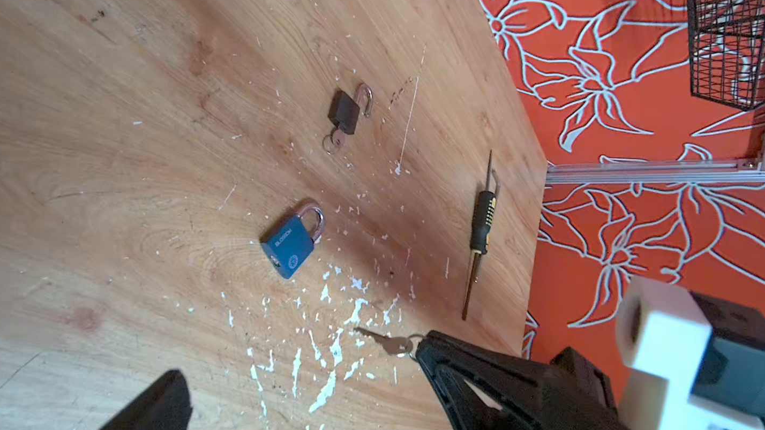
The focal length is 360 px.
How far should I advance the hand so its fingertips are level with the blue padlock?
18.1cm
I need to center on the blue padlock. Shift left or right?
left
